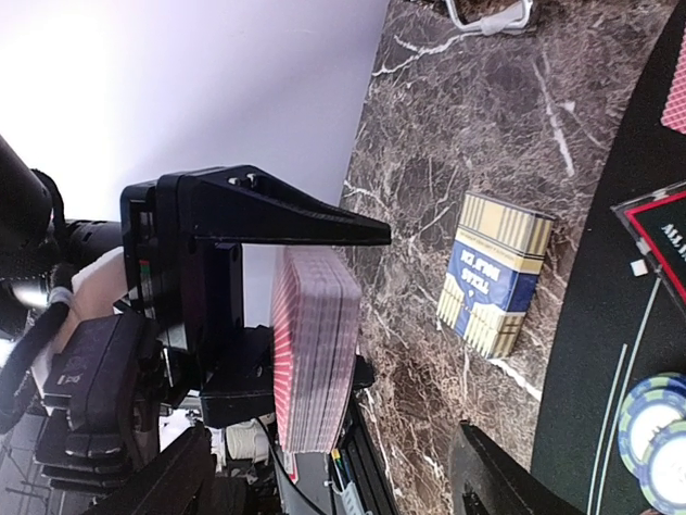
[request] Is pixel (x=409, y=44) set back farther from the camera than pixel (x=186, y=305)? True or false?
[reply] True
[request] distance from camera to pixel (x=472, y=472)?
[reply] 8 centimetres
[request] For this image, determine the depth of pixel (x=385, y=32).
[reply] 43 centimetres
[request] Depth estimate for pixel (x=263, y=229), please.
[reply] 13 centimetres
